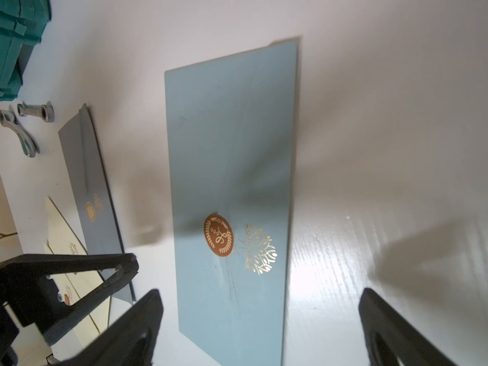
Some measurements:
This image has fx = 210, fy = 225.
Straight-line range from the fingertips to the round copper seal located at (216, 229): 71 millimetres.
Lining my fingers up with the light blue envelope located at (229, 96) takes a sideways move of 19 millimetres left.
The gripper-frame vertical offset from the gripper line to the light blue envelope located at (229, 96) comes out to 74 millimetres up.
